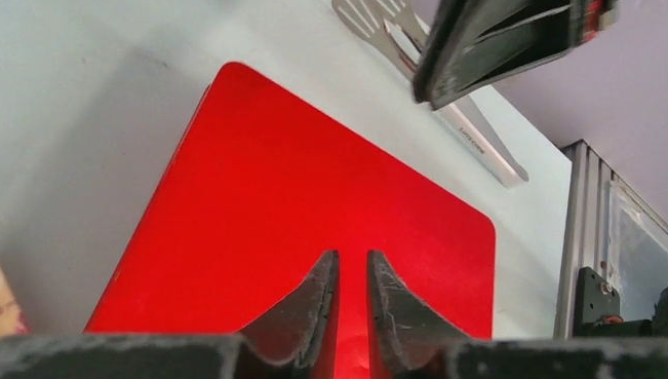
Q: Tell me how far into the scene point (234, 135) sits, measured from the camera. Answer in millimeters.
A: About 264 millimeters.
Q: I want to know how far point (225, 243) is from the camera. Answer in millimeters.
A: About 236 millimeters.
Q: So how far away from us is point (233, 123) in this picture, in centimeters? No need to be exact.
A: About 27 centimeters.
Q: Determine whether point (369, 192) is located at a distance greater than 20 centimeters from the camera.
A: Yes.
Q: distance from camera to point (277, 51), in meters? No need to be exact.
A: About 0.40 meters.
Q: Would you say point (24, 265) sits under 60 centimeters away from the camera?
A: Yes.
